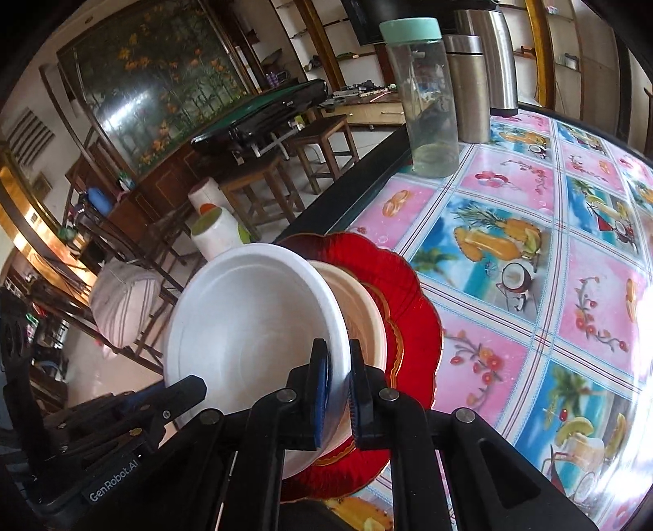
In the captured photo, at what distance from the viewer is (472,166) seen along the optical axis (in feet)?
0.94

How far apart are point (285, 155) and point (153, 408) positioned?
261.5cm

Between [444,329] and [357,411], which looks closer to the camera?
[357,411]

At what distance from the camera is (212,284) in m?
0.15

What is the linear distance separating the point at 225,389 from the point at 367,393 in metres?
0.12

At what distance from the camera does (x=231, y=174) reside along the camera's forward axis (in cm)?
145.7

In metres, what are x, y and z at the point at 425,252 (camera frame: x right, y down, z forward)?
(0.088, -0.028, 0.228)

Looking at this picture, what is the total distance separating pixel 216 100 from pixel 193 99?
0.31 metres

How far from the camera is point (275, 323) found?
161 millimetres

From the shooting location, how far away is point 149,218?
6.602ft

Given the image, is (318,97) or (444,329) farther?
(318,97)

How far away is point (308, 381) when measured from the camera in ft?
0.28

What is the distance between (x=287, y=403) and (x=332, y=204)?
278 mm

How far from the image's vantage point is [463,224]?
0.23 metres

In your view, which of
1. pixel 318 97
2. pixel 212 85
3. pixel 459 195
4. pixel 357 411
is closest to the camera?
pixel 357 411

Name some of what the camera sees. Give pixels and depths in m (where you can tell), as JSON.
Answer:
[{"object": "mint lid", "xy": [411, 30]}, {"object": "patterned tablecloth", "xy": [530, 286], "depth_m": 0.170}, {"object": "cream bowl", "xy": [363, 310], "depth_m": 0.150}, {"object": "white bowl", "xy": [245, 323], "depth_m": 0.163}]

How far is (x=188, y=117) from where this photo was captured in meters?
2.05

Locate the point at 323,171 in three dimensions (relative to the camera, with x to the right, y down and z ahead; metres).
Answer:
(-0.068, -0.783, 1.681)
